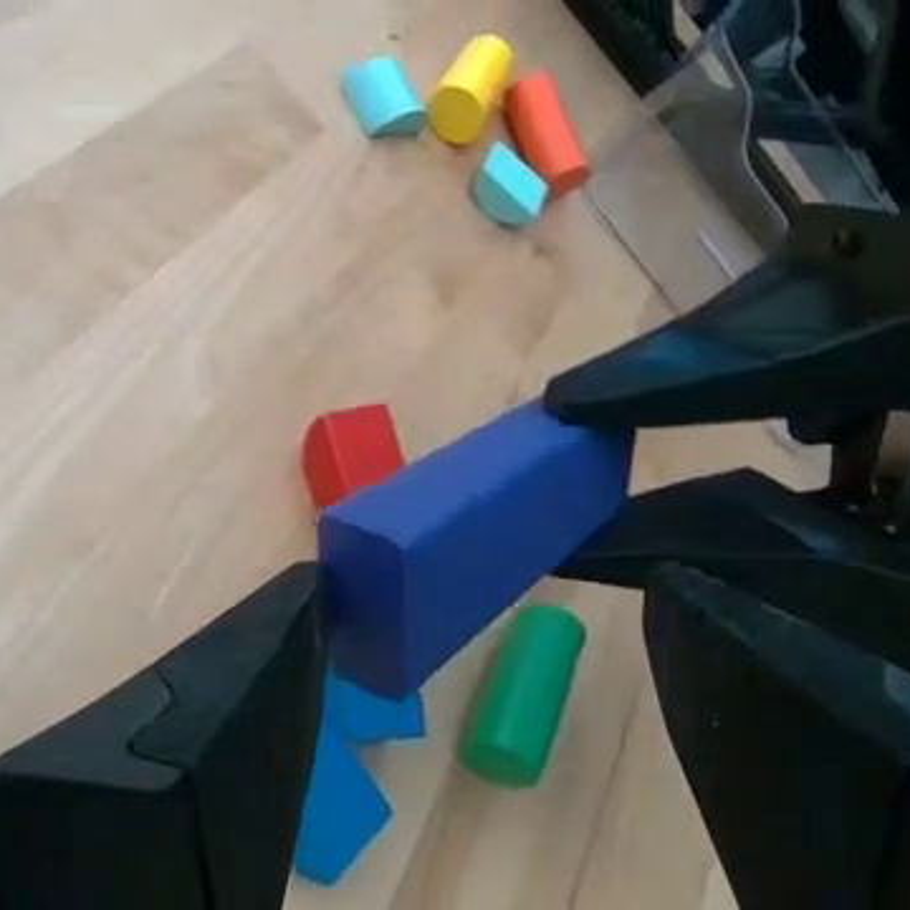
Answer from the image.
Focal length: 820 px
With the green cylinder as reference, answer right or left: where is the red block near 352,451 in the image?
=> left
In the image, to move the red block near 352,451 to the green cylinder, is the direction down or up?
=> down
